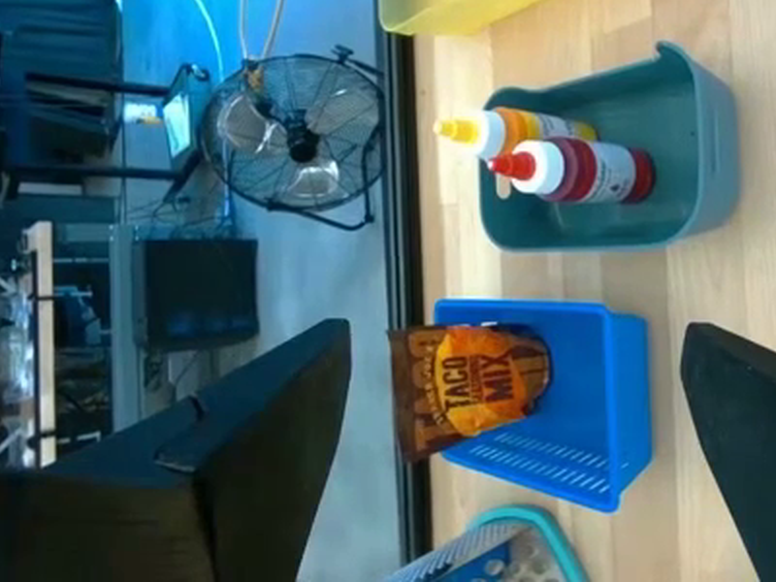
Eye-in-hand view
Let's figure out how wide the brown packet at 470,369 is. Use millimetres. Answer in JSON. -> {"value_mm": 70}
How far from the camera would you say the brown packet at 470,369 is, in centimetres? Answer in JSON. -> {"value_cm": 40.7}
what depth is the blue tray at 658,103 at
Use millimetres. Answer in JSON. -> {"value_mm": 375}
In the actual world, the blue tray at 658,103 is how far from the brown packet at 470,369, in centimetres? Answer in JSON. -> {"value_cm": 20.2}
